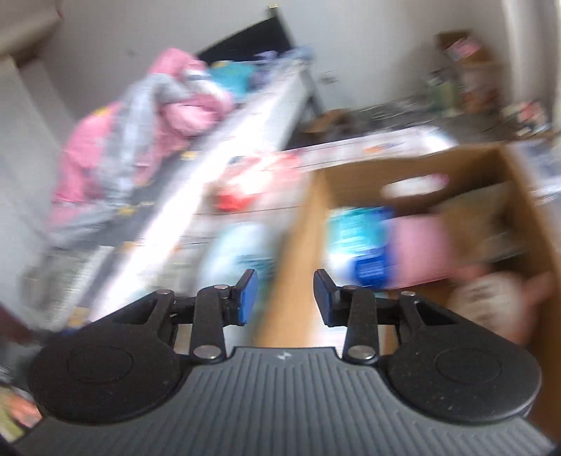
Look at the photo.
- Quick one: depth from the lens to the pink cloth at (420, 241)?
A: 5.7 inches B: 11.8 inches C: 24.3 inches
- B
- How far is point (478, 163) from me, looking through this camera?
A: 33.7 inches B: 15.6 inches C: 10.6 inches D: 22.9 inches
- C
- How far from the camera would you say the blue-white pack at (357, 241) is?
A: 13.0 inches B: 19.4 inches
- A
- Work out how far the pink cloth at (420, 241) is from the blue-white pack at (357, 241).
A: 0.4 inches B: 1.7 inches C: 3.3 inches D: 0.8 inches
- C
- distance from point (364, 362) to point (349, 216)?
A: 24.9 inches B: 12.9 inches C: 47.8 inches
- B
